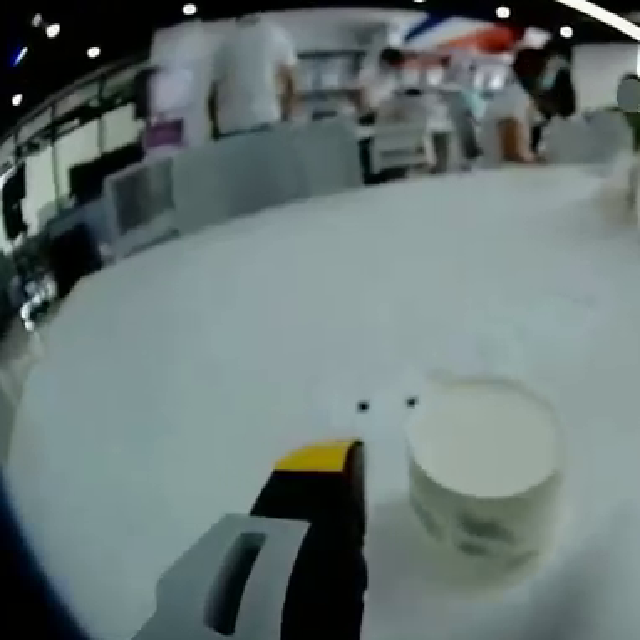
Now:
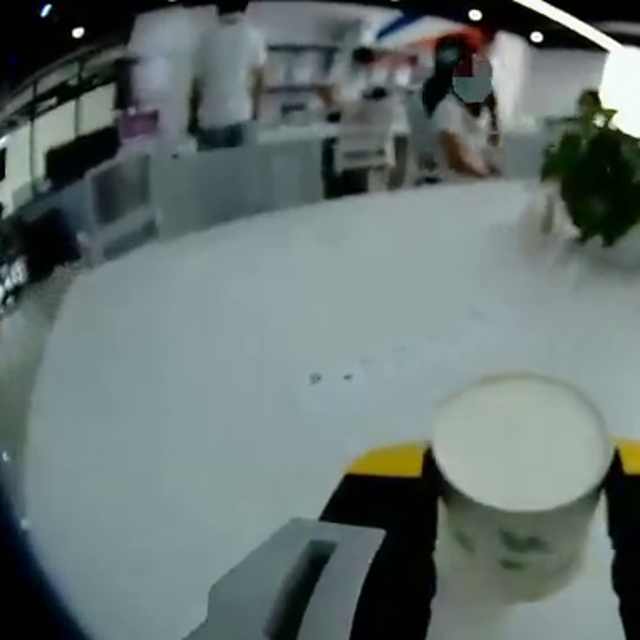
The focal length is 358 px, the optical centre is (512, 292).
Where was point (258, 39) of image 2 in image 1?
[284, 39]
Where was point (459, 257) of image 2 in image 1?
[542, 236]
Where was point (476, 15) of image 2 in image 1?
[504, 13]
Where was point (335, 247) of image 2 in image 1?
[386, 229]
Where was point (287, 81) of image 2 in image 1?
[315, 87]
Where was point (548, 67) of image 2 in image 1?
[580, 62]
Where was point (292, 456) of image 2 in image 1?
hidden
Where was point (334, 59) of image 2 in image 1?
[362, 62]
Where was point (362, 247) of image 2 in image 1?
[420, 228]
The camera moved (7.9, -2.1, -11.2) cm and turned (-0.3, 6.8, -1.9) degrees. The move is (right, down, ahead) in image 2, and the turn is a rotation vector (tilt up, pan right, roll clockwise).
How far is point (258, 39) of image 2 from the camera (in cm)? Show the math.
In image 1: (284, 39)
Lens distortion: too large to triangulate
Depth ≈ 125.8 cm
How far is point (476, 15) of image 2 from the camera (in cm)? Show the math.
In image 1: (504, 13)
Lens distortion: too large to triangulate
Depth ≈ 445.0 cm
